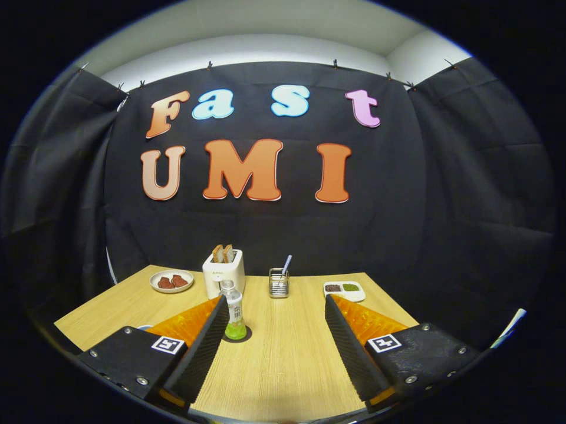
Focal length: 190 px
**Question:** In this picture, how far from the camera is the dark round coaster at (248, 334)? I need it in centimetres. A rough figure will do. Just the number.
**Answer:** 42

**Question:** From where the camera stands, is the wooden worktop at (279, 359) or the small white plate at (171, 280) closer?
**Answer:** wooden worktop

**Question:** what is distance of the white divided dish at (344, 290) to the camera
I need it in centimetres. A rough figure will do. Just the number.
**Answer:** 64

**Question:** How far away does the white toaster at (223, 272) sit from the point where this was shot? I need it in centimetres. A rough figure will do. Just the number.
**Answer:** 56

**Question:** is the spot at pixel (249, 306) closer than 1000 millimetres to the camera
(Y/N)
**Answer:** Y

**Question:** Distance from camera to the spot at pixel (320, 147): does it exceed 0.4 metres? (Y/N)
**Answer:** Y

